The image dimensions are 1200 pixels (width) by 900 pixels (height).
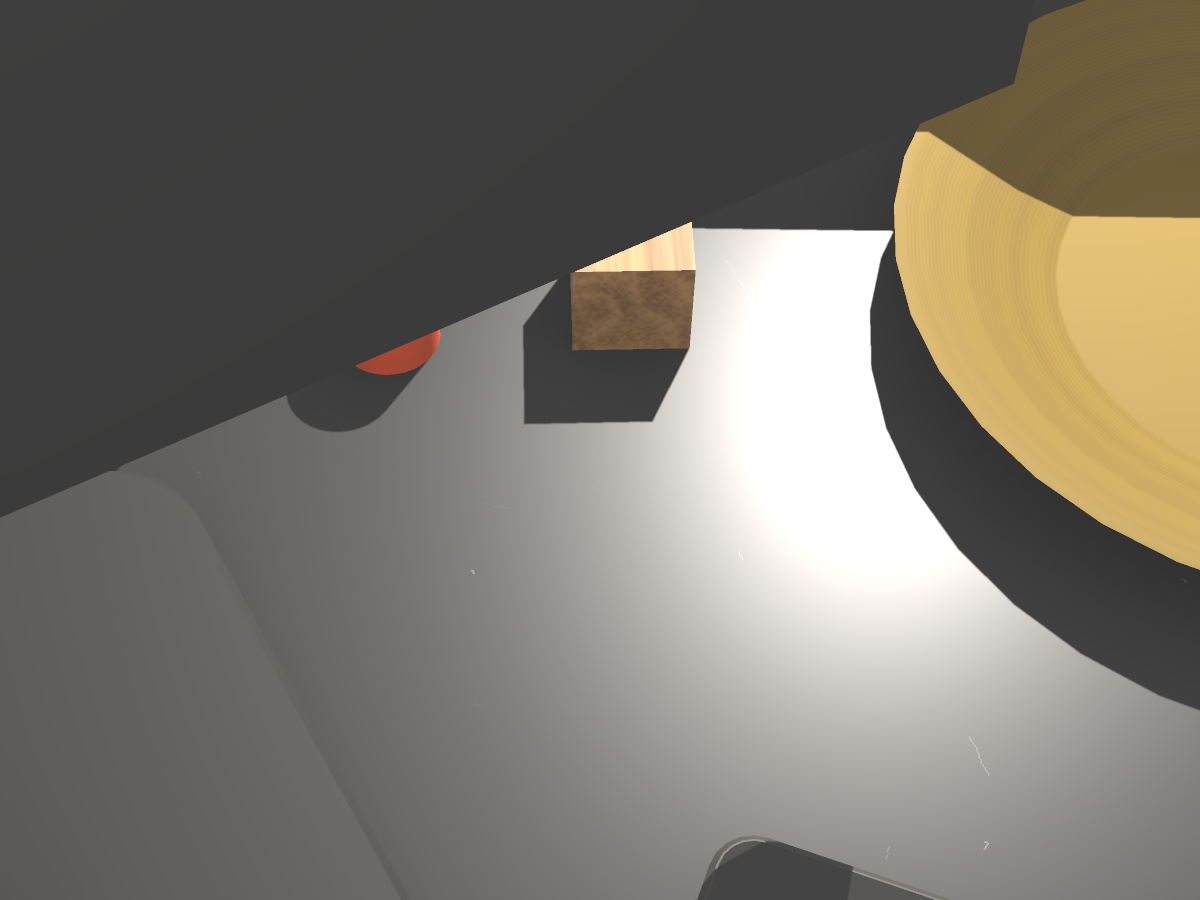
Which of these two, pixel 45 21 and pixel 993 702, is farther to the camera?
pixel 993 702

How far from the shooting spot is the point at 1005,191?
0.52m

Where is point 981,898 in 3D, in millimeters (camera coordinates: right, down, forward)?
(82, 96, 410)

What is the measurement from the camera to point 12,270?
28.4 cm

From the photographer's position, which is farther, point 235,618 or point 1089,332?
point 1089,332

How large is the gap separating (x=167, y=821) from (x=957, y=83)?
225mm

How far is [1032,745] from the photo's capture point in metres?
0.43

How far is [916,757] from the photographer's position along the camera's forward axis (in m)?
0.43

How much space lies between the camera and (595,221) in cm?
34.9

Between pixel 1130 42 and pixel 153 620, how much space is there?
318mm

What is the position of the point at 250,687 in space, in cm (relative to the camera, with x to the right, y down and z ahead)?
(-7.8, 5.3, 42.7)

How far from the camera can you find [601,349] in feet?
1.64

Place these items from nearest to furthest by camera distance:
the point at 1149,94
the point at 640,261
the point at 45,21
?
the point at 45,21
the point at 640,261
the point at 1149,94

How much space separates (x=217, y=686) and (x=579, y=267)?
0.455ft

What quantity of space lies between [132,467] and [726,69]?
0.21 meters

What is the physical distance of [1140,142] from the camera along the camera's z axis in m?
0.54

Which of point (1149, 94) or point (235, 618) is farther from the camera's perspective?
point (1149, 94)

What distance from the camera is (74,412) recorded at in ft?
1.03

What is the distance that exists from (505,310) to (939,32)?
6.90 inches

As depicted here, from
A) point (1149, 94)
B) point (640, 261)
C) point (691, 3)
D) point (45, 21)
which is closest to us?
point (45, 21)

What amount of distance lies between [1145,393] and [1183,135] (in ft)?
0.32

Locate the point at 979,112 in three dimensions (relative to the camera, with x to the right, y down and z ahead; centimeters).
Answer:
(10.5, -9.3, 52.6)

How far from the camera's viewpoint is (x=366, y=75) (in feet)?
0.96
